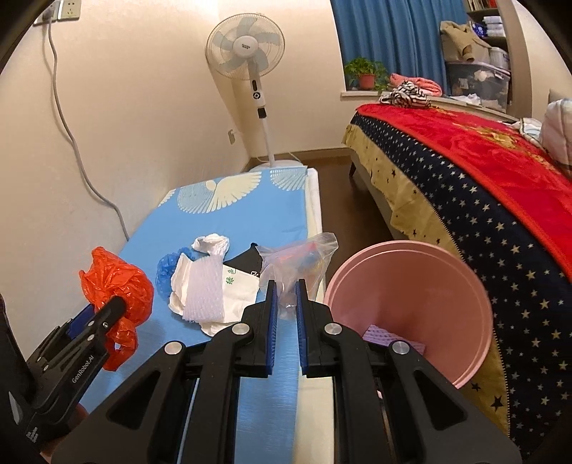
[request] Looking at this photo, is the spot at x=247, y=347 or the spot at x=257, y=73 farther from where the picture was taken? Answer in a sentence.
[reply] Of the spot at x=247, y=347 and the spot at x=257, y=73, the camera is farther from the spot at x=257, y=73.
[request] When you look at this picture and think about how far things are from the camera, which would you say is nearer, the spot at x=385, y=178 or the spot at x=336, y=371? Answer in a sentence.
[reply] Of the two, the spot at x=385, y=178 and the spot at x=336, y=371, the one nearest the camera is the spot at x=336, y=371.
[request] Which object has the greater depth, the spot at x=123, y=332 or the spot at x=226, y=245? Answer in a sentence.
[reply] Depth comparison of the spot at x=123, y=332 and the spot at x=226, y=245: the farther is the spot at x=226, y=245.
